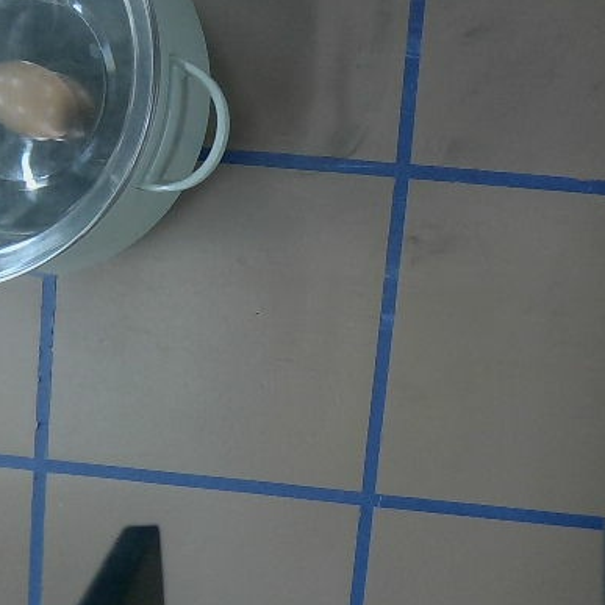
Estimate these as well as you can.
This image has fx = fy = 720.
The displacement from the fingertips to the egg at pixel (39, 103) in the end-effector frame is 6.9 in to the left, 5.1 in up and 10.7 in forward.
